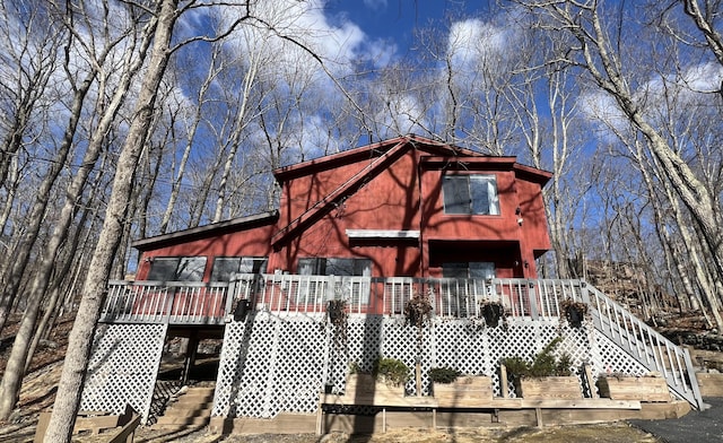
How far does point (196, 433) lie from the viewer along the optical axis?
8.05 metres

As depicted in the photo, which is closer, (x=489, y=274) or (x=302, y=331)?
(x=302, y=331)

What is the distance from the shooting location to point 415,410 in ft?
24.7

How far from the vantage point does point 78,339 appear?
4.42 metres

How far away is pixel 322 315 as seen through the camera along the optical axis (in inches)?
353

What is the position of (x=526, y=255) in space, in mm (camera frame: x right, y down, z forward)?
(5730, 1193, 12516)

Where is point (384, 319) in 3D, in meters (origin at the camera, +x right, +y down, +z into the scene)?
(0.57, 2.39, 8.85)

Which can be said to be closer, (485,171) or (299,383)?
(299,383)

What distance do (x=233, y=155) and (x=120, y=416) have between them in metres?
14.5

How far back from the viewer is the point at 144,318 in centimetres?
1002

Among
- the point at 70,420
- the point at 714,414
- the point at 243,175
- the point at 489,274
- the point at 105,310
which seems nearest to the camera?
the point at 70,420

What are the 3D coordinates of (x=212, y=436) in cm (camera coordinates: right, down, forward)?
(-317, 459, 771)

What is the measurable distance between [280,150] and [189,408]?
702 inches

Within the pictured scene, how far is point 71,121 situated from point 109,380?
808cm

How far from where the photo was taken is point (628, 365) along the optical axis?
799 cm

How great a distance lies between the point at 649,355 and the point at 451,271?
20.0ft

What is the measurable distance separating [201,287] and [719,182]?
2354 centimetres

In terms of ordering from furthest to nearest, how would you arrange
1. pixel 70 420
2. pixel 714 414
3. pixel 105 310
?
pixel 105 310, pixel 714 414, pixel 70 420

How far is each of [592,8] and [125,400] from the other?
15721 millimetres

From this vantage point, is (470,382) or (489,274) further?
(489,274)

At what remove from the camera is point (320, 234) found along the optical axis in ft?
43.8

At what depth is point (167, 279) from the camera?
13477 millimetres

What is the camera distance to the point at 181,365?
15141 millimetres
